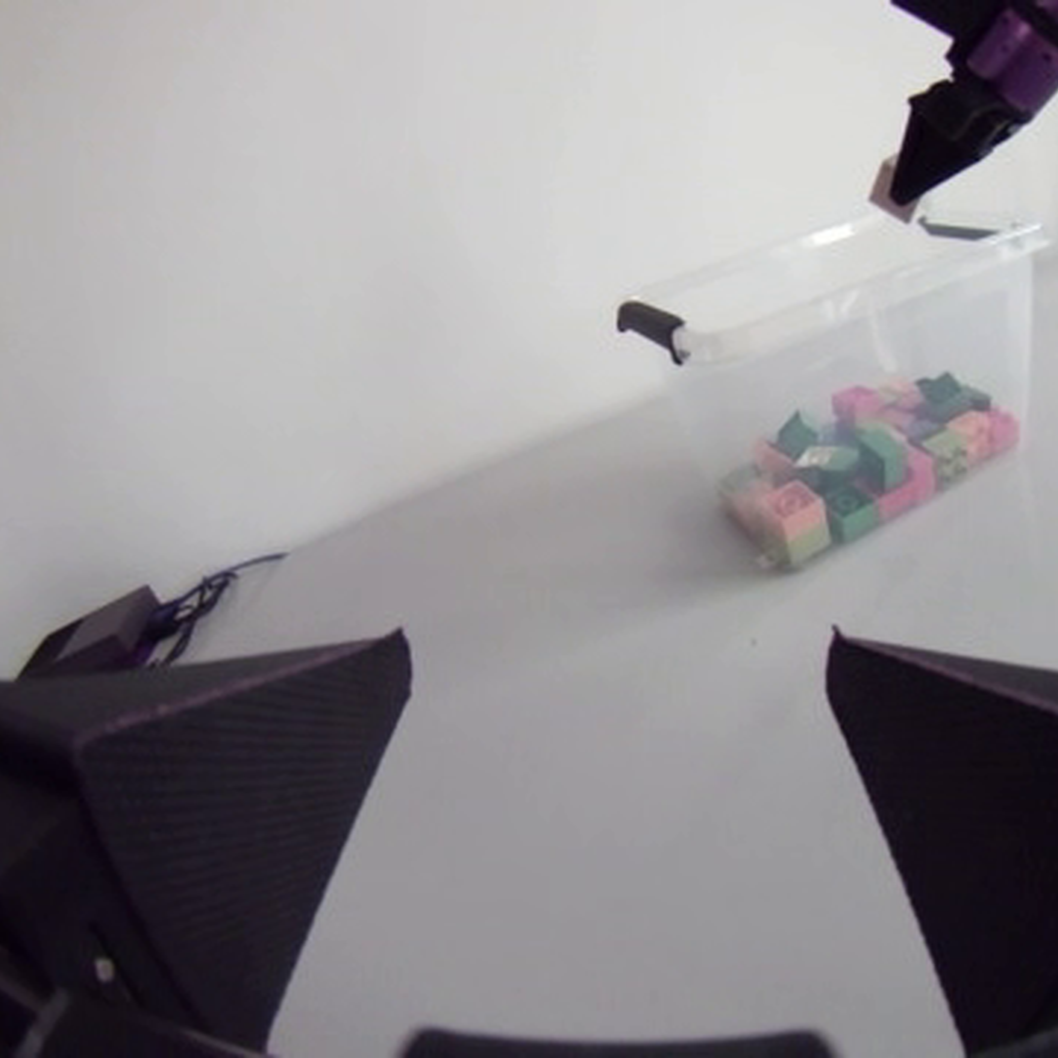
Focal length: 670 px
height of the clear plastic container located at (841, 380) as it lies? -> 7.0 in.
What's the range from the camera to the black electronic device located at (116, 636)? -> 23.4 in.
